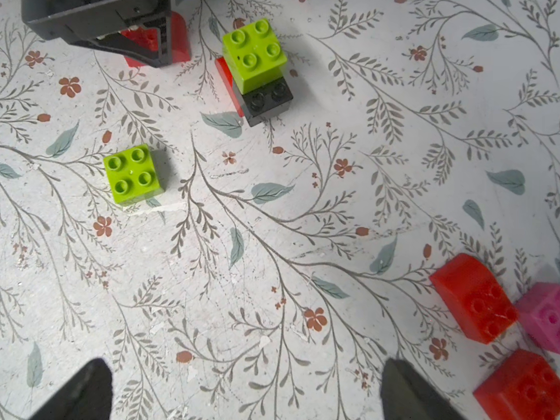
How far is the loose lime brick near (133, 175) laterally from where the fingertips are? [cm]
8.2 centimetres to the left

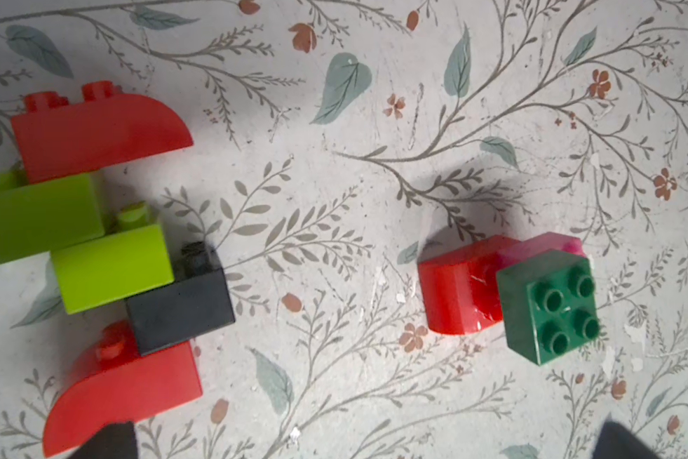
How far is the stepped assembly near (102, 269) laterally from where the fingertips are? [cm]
7.9 centimetres to the left

